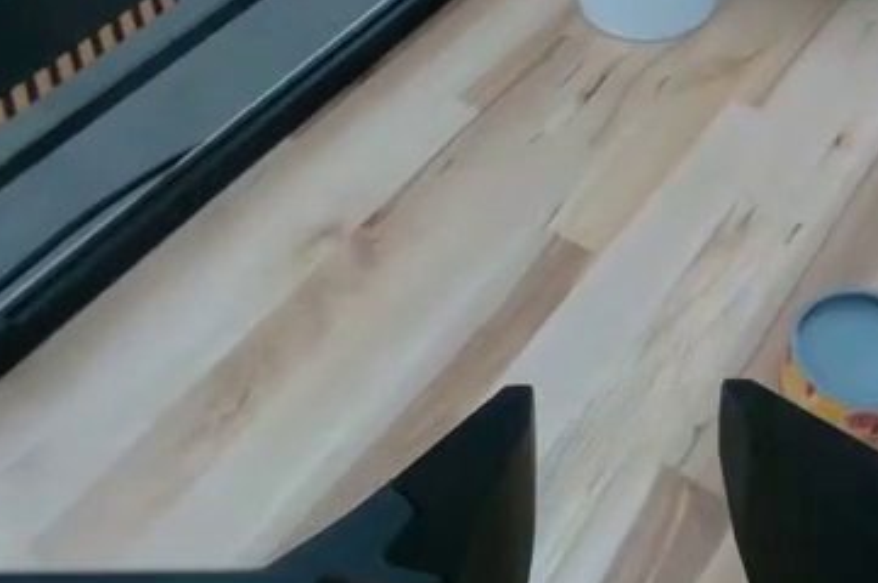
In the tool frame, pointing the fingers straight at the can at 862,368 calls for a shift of 13.0 cm to the right and 10.4 cm down.
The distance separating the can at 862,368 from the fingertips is 28.1 cm.
